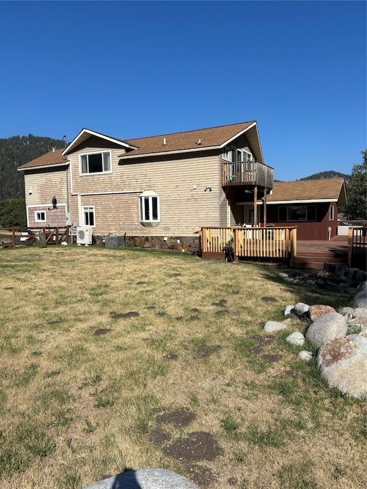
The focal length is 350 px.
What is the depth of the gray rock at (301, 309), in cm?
634.4
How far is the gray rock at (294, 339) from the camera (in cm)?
519.9
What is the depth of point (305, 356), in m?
4.699
